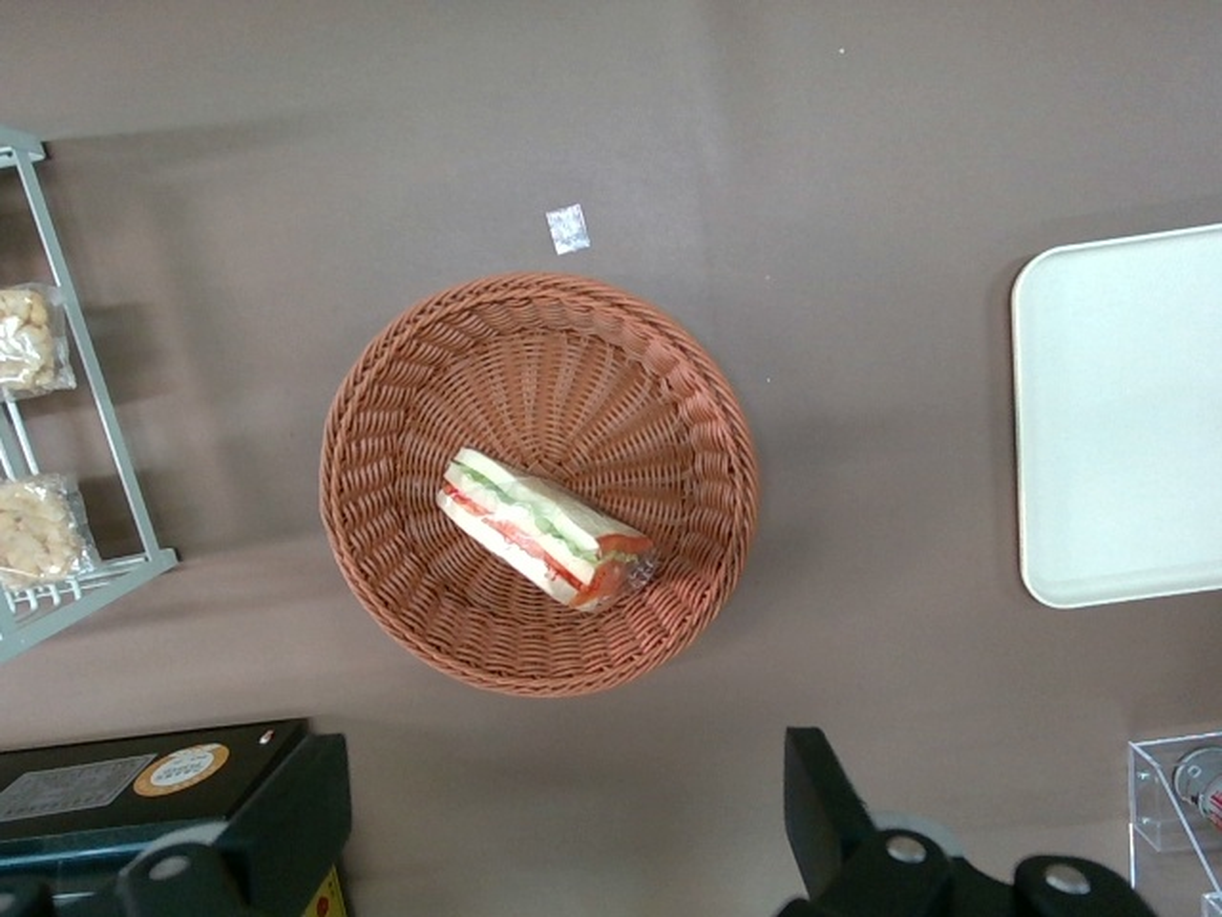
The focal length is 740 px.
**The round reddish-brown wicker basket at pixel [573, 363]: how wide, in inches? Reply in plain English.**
The round reddish-brown wicker basket at pixel [573, 363] is approximately 11.6 inches in width.

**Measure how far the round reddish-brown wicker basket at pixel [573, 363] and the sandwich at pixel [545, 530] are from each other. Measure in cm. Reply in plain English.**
The round reddish-brown wicker basket at pixel [573, 363] and the sandwich at pixel [545, 530] are 13.0 centimeters apart.

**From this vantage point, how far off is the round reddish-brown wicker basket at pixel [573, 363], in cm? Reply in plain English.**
The round reddish-brown wicker basket at pixel [573, 363] has a depth from the camera of 52.1 centimeters.

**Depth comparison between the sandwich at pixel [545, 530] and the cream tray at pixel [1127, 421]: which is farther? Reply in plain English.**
Out of the sandwich at pixel [545, 530] and the cream tray at pixel [1127, 421], the one further from the camera is the cream tray.

